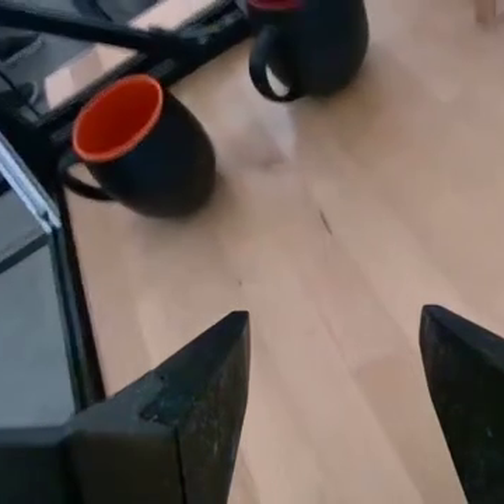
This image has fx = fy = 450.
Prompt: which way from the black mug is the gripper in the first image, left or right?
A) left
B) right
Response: B)

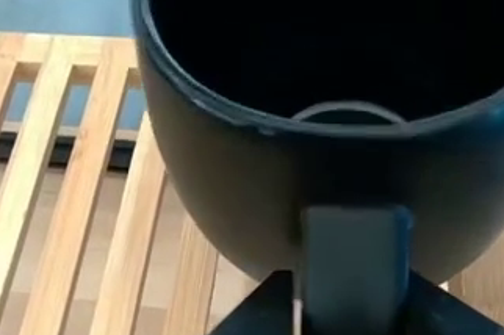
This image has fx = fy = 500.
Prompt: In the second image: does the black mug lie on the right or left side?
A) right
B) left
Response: A)

